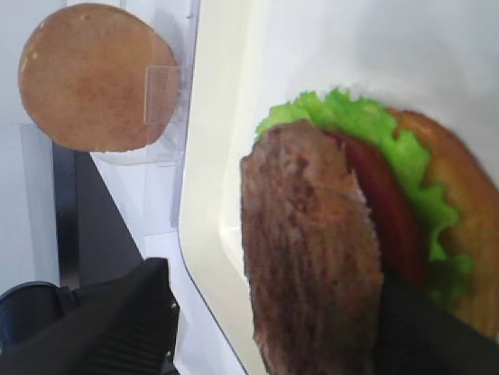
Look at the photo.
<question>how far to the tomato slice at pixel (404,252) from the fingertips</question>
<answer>approximately 0.04 m</answer>
